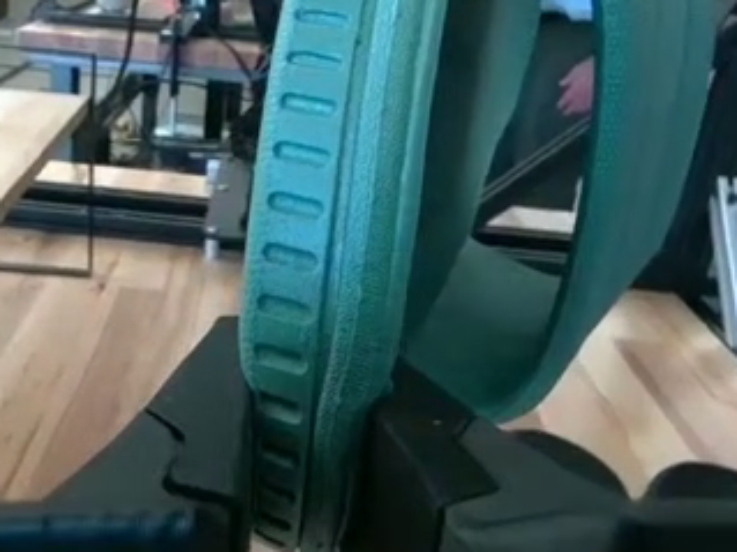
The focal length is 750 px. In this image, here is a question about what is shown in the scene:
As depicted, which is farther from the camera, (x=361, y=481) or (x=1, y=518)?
(x=361, y=481)

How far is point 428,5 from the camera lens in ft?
0.262

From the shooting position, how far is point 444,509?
65 millimetres

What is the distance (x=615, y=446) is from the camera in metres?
0.500

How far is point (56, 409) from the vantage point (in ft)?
1.400

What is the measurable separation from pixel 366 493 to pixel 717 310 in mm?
668

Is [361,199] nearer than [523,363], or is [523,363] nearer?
[361,199]

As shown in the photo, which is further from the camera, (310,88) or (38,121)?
(38,121)

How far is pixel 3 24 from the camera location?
4.088 m

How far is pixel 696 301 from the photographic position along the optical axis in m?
0.704

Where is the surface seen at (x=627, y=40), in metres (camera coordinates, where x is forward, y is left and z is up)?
(0.095, -0.030, 0.028)

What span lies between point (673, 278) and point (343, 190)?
67.7 centimetres

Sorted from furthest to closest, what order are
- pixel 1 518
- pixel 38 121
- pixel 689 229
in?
pixel 689 229 > pixel 38 121 > pixel 1 518

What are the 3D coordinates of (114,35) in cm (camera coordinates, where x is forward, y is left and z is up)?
(157.5, 56.5, 53.7)

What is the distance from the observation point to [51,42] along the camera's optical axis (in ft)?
5.022

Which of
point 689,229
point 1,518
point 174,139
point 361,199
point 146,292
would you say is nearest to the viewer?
point 1,518

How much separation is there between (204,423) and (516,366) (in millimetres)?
67

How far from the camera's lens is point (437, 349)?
5.09 inches

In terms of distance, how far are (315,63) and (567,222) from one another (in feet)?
2.405

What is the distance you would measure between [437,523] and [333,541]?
2.7 cm

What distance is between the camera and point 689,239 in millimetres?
689

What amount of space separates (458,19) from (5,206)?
11.47 inches

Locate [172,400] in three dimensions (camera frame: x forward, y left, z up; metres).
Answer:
(0.076, 0.020, -0.013)
